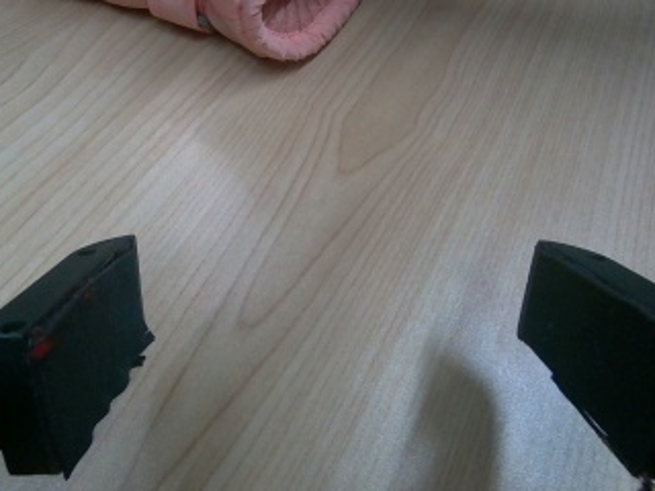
Q: What is the depth value of the point at [371, 432]?
(A) 10 cm
(B) 18 cm
A: (A) 10 cm
Q: how far away is the point at [29, 318] from the point at [570, 440]
(A) 3 cm
(B) 5 cm
(C) 11 cm
(D) 7 cm
A: (C) 11 cm
Q: Distance of the point at [29, 318] from the lens (cm)? Round it.
A: 6 cm.
Q: I'm trying to figure out if the point at [602, 303] or the point at [551, 29] is closer to the camera. Which?
(A) the point at [602, 303]
(B) the point at [551, 29]
A: (A) the point at [602, 303]
Q: Which has more distance from the camera: the point at [496, 422] or the point at [213, 232]?
(A) the point at [213, 232]
(B) the point at [496, 422]
A: (A) the point at [213, 232]
Q: what's the real distance the point at [551, 29] to the point at [213, 232]
(A) 12 cm
(B) 17 cm
(C) 23 cm
A: (B) 17 cm
Q: how far the point at [496, 422] from the point at [371, 432]
(A) 4 cm
(B) 3 cm
A: (B) 3 cm
